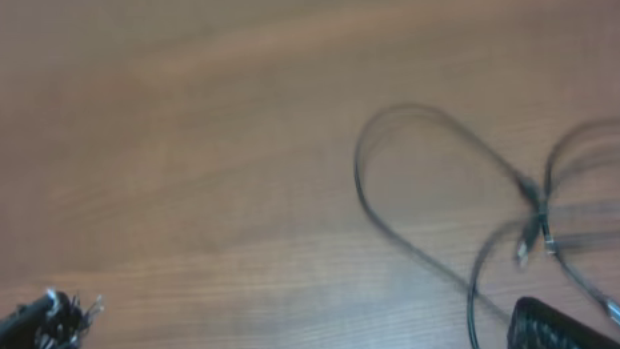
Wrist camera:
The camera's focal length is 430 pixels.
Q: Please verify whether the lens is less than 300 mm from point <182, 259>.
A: No.
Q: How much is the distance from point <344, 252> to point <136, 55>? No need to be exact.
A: About 489 mm.
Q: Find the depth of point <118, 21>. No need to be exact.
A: About 647 mm.
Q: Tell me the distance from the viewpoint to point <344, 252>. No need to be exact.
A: About 428 mm.
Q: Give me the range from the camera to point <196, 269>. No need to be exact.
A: About 448 mm.
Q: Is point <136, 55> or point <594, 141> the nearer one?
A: Point <594, 141>.
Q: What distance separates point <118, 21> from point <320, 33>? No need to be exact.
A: About 312 mm.
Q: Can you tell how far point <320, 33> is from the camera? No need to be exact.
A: About 626 mm.
